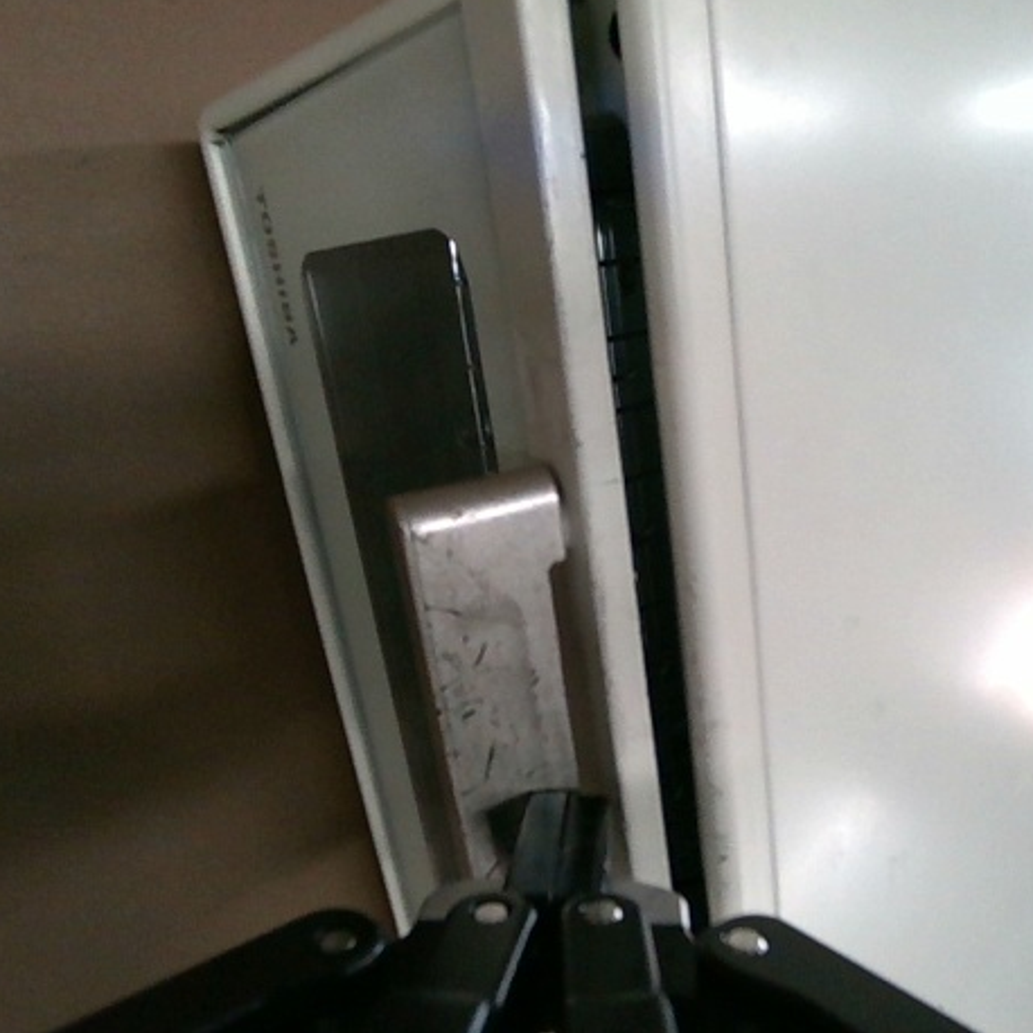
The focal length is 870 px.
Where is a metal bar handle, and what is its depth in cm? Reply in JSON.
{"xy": [488, 646], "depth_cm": 13.7}
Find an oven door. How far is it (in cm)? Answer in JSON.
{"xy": [355, 440], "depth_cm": 21.3}
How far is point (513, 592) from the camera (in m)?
0.138
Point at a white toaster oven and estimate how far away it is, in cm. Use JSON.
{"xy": [898, 440], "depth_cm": 17.6}
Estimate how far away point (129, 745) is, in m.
0.277
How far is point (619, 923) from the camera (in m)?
0.104
